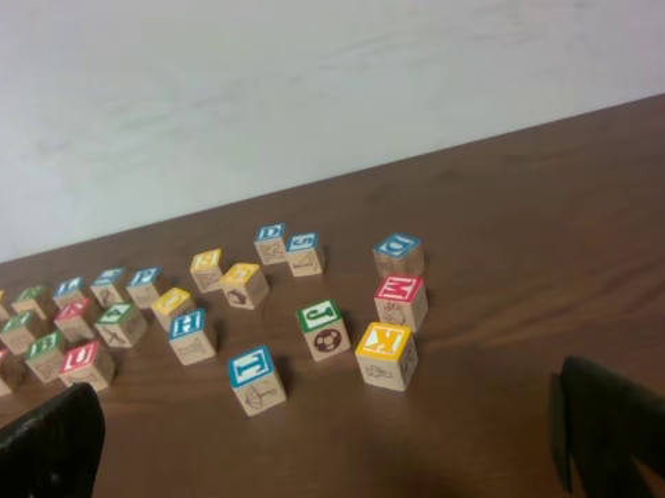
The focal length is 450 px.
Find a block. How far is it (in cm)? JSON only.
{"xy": [255, 381], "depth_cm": 30.1}
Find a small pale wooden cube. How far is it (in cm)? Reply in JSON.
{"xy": [245, 288], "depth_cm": 40.5}
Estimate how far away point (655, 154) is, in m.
0.447
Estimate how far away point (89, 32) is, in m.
0.532
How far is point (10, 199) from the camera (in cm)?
65.2
